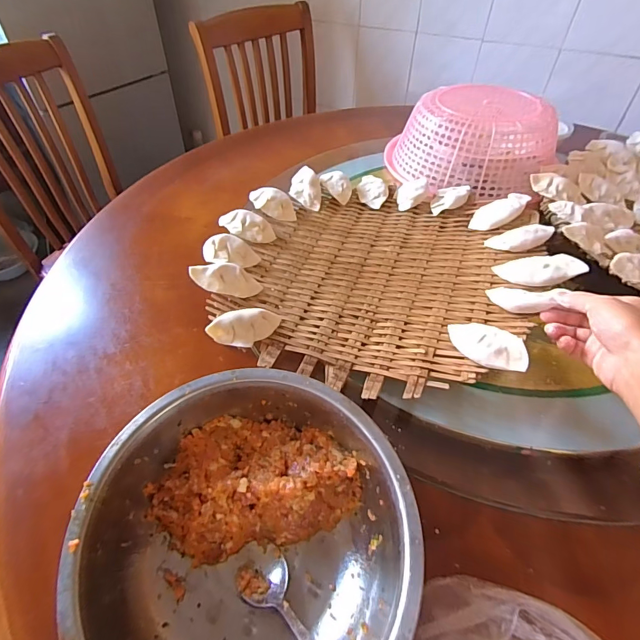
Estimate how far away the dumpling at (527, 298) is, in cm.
40.9
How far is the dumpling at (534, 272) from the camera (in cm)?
43.0
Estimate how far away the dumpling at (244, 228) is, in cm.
52.5
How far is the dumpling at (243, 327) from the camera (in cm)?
40.8
